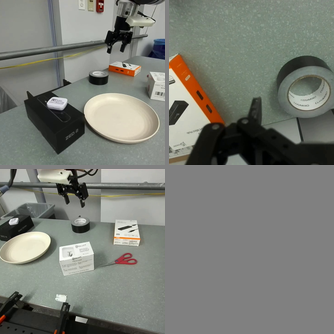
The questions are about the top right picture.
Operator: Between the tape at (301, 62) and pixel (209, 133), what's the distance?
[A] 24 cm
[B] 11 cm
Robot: A
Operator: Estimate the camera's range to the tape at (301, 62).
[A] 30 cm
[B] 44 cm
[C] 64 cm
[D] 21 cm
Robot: A
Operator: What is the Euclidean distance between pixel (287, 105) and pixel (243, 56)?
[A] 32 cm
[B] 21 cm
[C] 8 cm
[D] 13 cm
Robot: D
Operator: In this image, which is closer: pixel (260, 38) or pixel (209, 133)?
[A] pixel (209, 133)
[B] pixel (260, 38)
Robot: A
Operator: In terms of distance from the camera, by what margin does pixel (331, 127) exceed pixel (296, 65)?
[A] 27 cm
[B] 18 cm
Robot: B
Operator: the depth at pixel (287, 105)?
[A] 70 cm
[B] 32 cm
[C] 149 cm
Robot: B
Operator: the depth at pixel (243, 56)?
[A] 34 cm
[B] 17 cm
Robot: A
